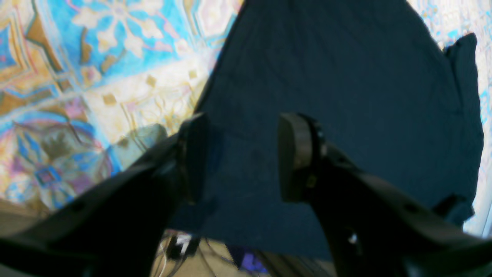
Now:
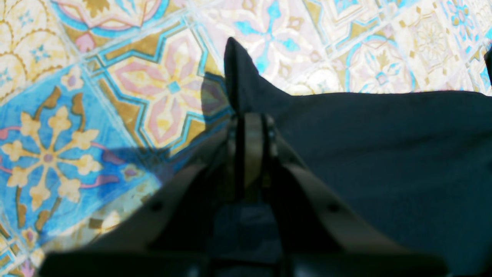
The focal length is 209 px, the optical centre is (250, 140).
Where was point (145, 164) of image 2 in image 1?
[194, 44]
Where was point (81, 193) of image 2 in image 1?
[143, 51]
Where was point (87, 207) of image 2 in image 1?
[148, 64]
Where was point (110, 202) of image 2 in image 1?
[166, 67]
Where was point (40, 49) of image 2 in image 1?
out of view
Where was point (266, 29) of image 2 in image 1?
out of view
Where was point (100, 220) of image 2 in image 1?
[154, 78]
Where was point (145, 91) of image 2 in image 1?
out of view
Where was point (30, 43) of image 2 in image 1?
out of view
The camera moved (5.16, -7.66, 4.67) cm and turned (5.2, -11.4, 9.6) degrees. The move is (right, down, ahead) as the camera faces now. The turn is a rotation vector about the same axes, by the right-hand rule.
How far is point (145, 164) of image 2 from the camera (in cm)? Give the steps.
Match in image 1: (194, 44)
Lens distortion: small
Without the rotation = (194, 44) rotated by (-5.2, 11.4, -9.6) degrees = (225, 76)
Shift in y = 76 - 164 = -88 px
Pixels from centre = 76 - 140 = -64 px
Depth = (focal length × move down - pixels from centre × move ahead) / shift = (209 × (-7.66) - (-64) × 4.67) / (-88) = (-1600.94 - (-298.88)) / (-88) = -1302.06 / (-88) = 14.8 cm
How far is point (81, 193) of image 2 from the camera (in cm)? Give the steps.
Match in image 1: (143, 51)
Lens distortion: small
Without the rotation = (143, 51) rotated by (-5.2, 11.4, -9.6) degrees = (183, 92)
Shift in x = 183 - 81 = 102 px
Pixels from centre = 183 - 250 = -67 px
Depth = (focal length × move right - pixels from centre × move ahead) / shift = (209 × 5.16 - (-67) × 4.67) / 102 = (1078.44 - (-312.89)) / 102 = 1391.33 / 102 = 13.6 cm
